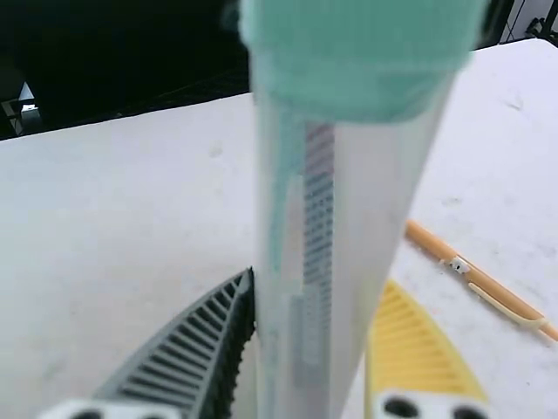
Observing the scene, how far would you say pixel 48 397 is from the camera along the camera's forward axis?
0.23 meters

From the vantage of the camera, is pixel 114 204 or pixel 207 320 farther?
pixel 114 204

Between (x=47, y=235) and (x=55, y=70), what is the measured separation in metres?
0.43

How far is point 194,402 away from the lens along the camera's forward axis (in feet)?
0.25

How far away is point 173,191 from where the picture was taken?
370mm

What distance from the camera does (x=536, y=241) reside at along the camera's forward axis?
0.31 m

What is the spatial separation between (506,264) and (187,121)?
14.00 inches

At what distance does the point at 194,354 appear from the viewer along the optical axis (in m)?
0.09

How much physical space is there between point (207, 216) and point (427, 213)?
19.1 centimetres

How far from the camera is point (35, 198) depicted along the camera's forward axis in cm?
36.7

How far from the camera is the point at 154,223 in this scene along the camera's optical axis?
0.34 meters

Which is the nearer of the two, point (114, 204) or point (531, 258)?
point (531, 258)

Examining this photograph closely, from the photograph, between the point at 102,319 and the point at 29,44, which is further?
the point at 29,44

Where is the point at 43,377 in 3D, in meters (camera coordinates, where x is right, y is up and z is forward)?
(-0.143, -0.102, 0.240)

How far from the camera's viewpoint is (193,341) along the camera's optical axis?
94mm

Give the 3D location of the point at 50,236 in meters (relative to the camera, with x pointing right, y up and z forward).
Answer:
(-0.191, -0.022, 0.331)

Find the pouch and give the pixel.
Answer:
(349, 175)

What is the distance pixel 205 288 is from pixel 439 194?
0.23 meters
